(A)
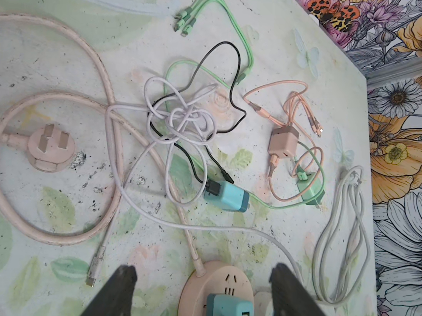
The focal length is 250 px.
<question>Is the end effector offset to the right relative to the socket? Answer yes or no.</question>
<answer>no</answer>
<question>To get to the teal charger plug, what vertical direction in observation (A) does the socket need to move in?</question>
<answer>up</answer>
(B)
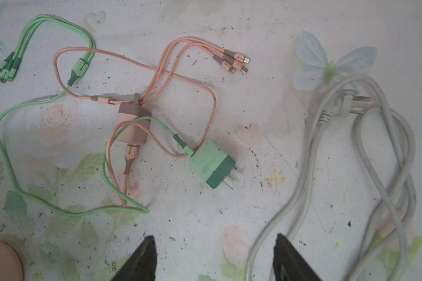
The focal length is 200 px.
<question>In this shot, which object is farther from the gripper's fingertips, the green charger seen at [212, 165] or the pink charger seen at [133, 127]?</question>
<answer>pink charger</answer>
